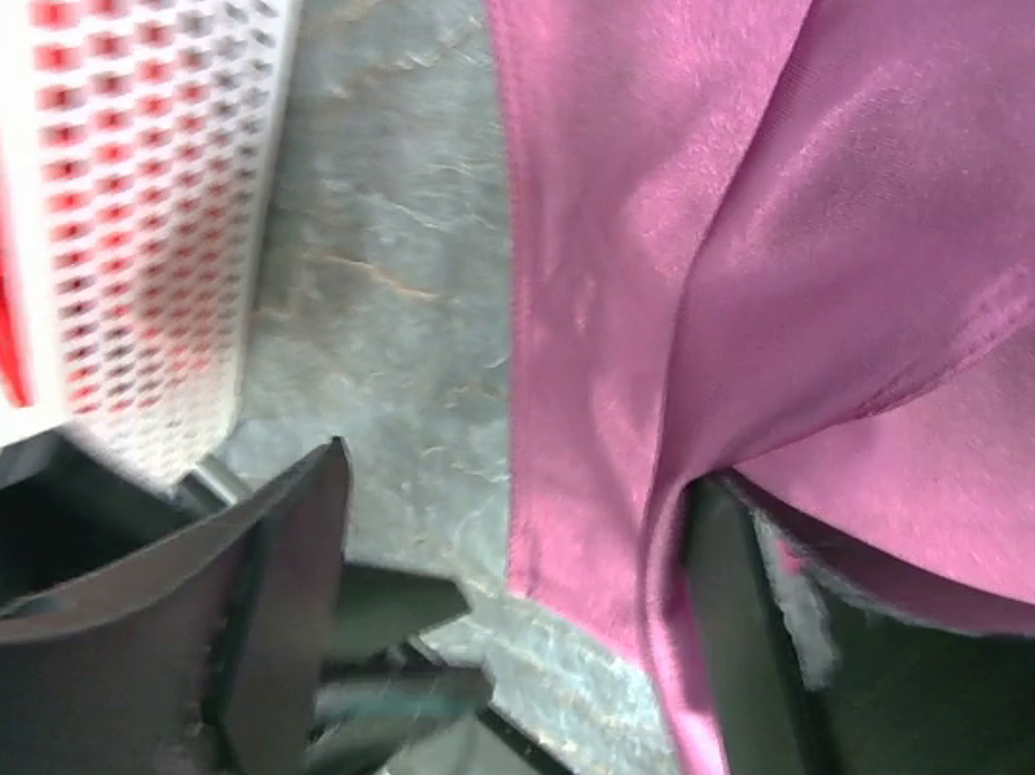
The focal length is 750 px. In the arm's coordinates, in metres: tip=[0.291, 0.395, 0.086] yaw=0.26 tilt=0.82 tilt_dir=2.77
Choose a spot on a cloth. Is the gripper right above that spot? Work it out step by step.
Cloth: pixel (823, 132)
Going straight down, the gripper lands at: (667, 364)
Gap right in the image ~ 0.031 m
Gap up in the image ~ 0.060 m
Image right, in the arm's axes = (cos(yaw), sin(yaw)) = (cos(0.26), sin(0.26)) = (0.966, 0.257)
Image up, in the arm's axes = (-sin(yaw), cos(yaw)) = (-0.257, 0.966)
Move = gap right * image right + gap up * image up = 0.031 * (0.966, 0.257) + 0.060 * (-0.257, 0.966) = (0.015, 0.066) m
New position = tip + move = (0.291, 0.395) + (0.015, 0.066) = (0.306, 0.461) m
Length of the move = sqrt(0.015**2 + 0.066**2) = 0.068 m
Lined up (within 0.02 m)? 0.068 >= 0.02, so no
